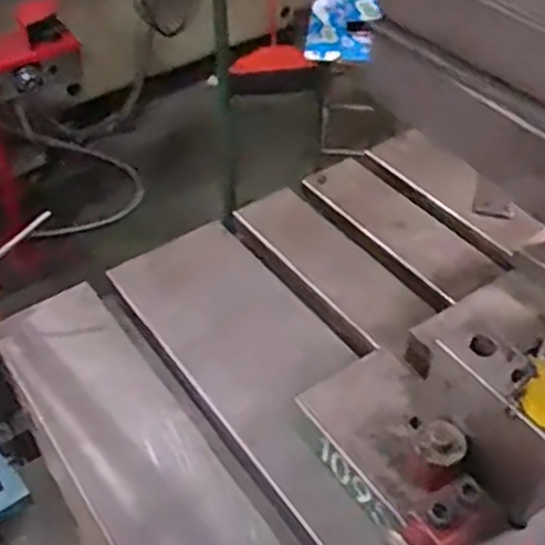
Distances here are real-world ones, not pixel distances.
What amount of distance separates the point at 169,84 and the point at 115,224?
1.388 ft

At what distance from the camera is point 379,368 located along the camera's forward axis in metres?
0.690

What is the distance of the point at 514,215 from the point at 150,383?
17.64 inches

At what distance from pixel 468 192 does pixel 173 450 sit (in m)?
0.454

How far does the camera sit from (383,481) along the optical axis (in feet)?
2.060

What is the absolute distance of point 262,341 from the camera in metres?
0.760

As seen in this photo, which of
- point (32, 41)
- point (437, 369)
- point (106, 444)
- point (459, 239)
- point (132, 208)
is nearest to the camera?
point (437, 369)

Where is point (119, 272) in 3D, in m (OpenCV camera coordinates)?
(-0.162, 0.000, 0.819)

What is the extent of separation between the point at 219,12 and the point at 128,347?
1231mm

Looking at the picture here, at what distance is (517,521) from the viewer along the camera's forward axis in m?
0.599

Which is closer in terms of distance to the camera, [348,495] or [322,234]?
[348,495]

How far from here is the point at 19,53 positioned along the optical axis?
4.720 feet

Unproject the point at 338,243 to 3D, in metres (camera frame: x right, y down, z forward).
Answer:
(0.070, -0.031, 0.833)

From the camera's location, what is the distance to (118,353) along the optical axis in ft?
2.477

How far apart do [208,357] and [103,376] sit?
0.342 feet

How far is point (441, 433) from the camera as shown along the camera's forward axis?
0.607 metres

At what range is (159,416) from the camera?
2.392 feet

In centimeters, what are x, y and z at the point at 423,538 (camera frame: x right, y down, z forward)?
(10.8, 19.1, 58.7)

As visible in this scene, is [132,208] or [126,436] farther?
[132,208]

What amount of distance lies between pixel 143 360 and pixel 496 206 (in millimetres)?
445

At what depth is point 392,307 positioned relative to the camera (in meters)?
0.799

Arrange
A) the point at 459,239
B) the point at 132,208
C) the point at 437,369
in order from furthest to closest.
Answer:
the point at 132,208 > the point at 459,239 > the point at 437,369
